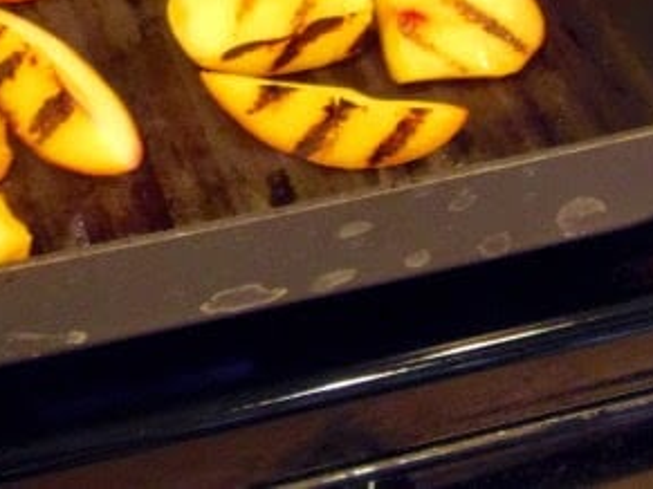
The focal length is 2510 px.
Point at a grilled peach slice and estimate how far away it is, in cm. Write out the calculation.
Location: (335, 122)
Opposite edges: (209, 93), (449, 140)
Span in the image = √((449 − 209)² + (140 − 93)²) = 245 px
Real span ≈ 5.9 cm
Depth = focal length × real span ÷ span in the image = 2510 × 5.9 ÷ 245 = 60.4 cm
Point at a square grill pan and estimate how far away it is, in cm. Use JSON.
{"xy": [196, 169], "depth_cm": 60.6}
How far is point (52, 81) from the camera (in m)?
0.61
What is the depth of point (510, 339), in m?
0.58
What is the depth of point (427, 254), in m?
0.57
